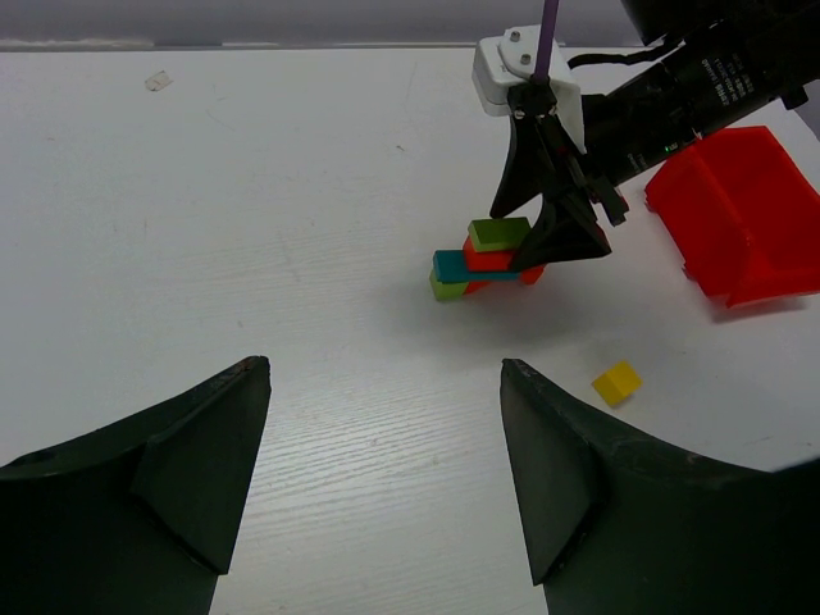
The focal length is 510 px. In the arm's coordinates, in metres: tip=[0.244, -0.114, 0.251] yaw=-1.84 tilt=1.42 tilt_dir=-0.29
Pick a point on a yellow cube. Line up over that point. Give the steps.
Yellow cube: at (619, 383)
Where the gripper would land: (327, 507)
Error right in the picture: about 0.229 m
Error up in the picture: about 0.102 m
Picture right, in the arm's axes = (cos(yaw), sin(yaw)) = (cos(-1.84), sin(-1.84)) = (-0.266, -0.964)
Picture up, in the arm's axes = (-sin(yaw), cos(yaw)) = (0.964, -0.266)
Move = error right * picture right + error up * picture up = 0.229 * (-0.266, -0.964) + 0.102 * (0.964, -0.266) = (0.037, -0.248) m
Goal = tip + move = (0.244, -0.114) + (0.037, -0.248) = (0.281, -0.362) m
Length of the move = sqrt(0.037^2 + (-0.248)^2) = 0.251 m
Lined up before the move (within 0.02 m)? 0.251 >= 0.02, so no
